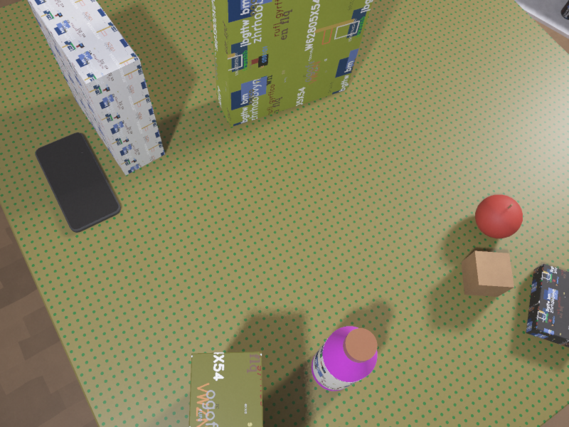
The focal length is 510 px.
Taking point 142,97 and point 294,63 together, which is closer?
point 142,97

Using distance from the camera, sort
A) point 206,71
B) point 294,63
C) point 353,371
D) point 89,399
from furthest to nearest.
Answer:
point 206,71 → point 294,63 → point 89,399 → point 353,371

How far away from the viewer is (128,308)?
629 mm

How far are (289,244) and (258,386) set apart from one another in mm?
282

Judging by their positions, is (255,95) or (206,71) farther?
(206,71)

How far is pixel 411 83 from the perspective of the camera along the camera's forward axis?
809mm

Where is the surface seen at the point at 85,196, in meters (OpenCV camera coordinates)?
(-0.265, -0.023, 0.678)

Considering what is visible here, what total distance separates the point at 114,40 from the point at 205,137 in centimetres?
21.6

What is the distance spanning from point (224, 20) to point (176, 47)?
262mm

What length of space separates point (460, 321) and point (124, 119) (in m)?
0.49

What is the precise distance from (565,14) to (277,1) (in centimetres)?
201.7

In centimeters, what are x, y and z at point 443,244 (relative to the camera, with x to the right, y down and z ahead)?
(21.8, 4.2, 69.8)

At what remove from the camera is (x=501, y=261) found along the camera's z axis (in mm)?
644

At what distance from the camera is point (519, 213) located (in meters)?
0.67

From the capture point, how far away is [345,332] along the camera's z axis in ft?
1.66

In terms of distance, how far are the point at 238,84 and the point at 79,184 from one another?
253 millimetres

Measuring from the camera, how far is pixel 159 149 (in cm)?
70.4

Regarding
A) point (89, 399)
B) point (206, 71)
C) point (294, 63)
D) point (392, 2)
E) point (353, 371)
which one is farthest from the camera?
point (392, 2)

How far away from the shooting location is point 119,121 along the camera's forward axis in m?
0.60

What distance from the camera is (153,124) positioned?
0.65 meters

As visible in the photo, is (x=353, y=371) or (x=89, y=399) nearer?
(x=353, y=371)

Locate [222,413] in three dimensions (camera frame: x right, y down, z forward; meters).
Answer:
(-0.049, 0.161, 0.408)

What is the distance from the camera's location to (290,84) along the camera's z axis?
0.72m
